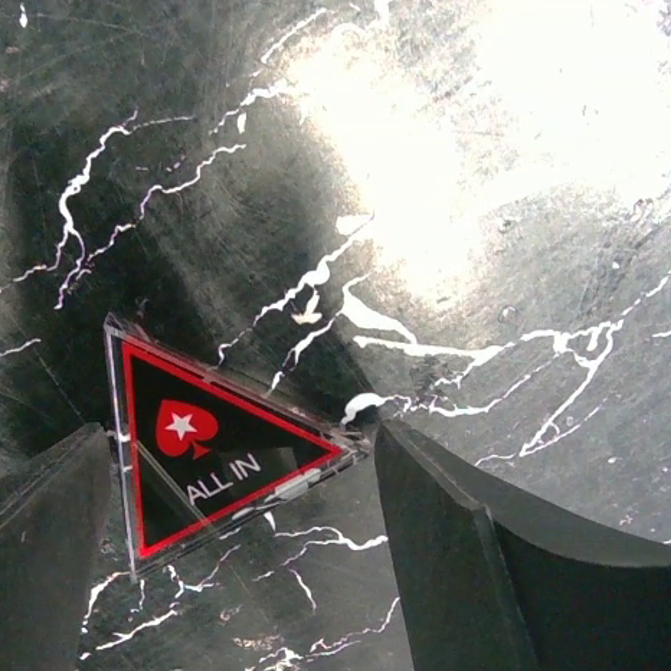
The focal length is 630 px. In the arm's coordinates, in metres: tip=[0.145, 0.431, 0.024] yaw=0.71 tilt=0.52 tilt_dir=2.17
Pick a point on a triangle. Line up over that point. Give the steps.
Triangle: pixel (222, 452)
Spot straight below the gripper: (243, 428)
Error right in the image ~ -0.006 m
Error up in the image ~ -0.007 m
Image right, in the arm's axes = (cos(yaw), sin(yaw)) = (cos(0.71), sin(0.71)) = (0.758, 0.652)
Image up, in the arm's axes = (-sin(yaw), cos(yaw)) = (-0.652, 0.758)
Move = error right * image right + error up * image up = -0.006 * (0.758, 0.652) + (-0.007) * (-0.652, 0.758) = (0.000, -0.009) m
Target = tip + move = (0.145, 0.431) + (0.000, -0.009) = (0.145, 0.422) m
Distance to move = sqrt(0.000**2 + (-0.009)**2) = 0.009 m
Lined up before the move (within 0.02 m)? 0.009 < 0.02, so yes
